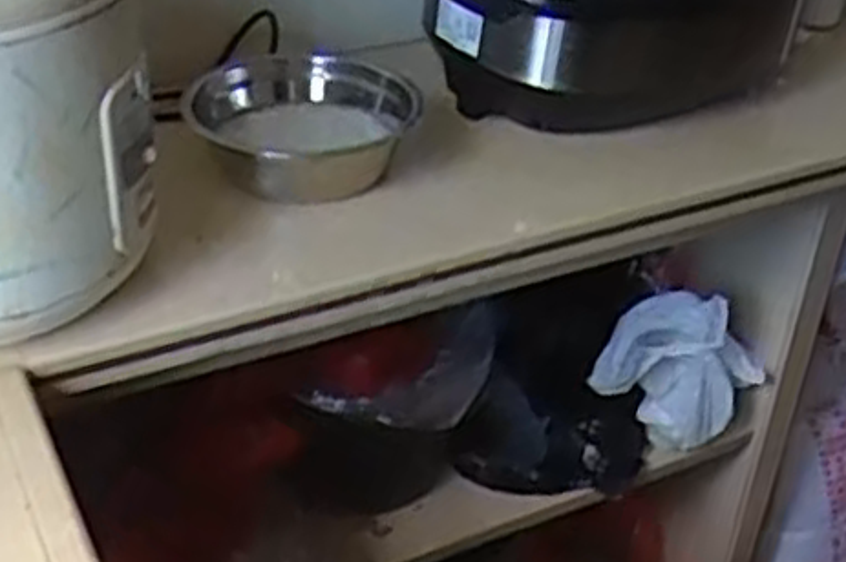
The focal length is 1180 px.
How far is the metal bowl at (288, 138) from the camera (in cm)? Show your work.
Edge pixels: (180, 109), (423, 109)
True size ≈ 20.3 cm
Apparent size = 423 - 180 = 243 px
Depth = focal length * true size / apparent size = 1180 * 20.3 / 243 = 98.6 cm
